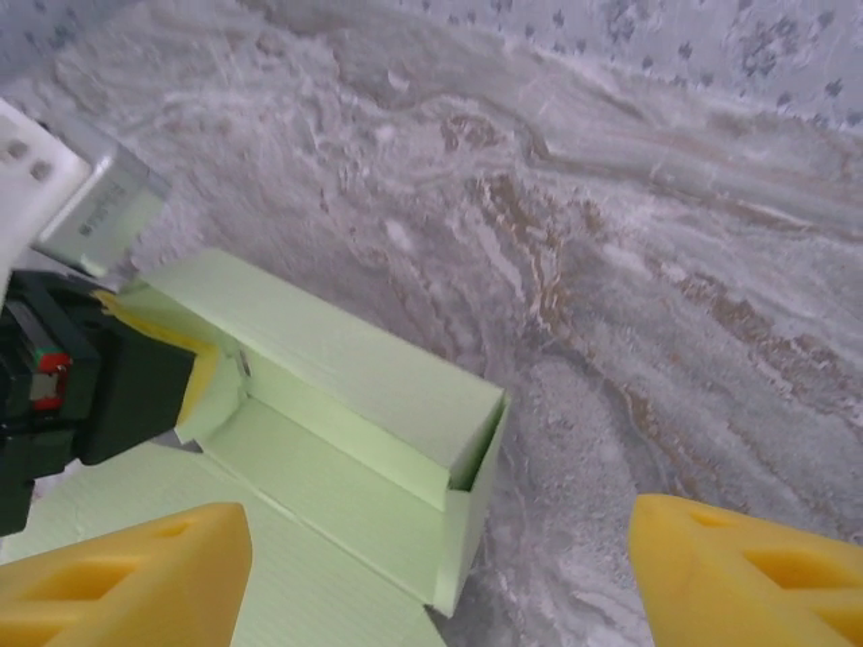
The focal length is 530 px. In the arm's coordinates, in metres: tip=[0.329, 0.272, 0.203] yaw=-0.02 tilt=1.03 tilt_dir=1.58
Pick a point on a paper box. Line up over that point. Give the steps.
Paper box: at (355, 444)
Spot straight below the gripper: (460, 615)
Gap right in the image ~ -0.047 m
Gap up in the image ~ 0.073 m
Image right, in the arm's axes = (cos(yaw), sin(yaw)) = (cos(-0.02), sin(-0.02)) = (1.000, -0.020)
Image up, in the arm's axes = (-sin(yaw), cos(yaw)) = (0.020, 1.000)
Move = gap right * image right + gap up * image up = -0.047 * (1.000, -0.020) + 0.073 * (0.020, 1.000) = (-0.046, 0.074) m
Goal = tip + move = (0.329, 0.272) + (-0.046, 0.074) = (0.283, 0.346) m
Distance to move = sqrt((-0.046)**2 + 0.074**2) = 0.087 m
Lined up before moving (within 0.02 m)? 0.087 >= 0.02, so no
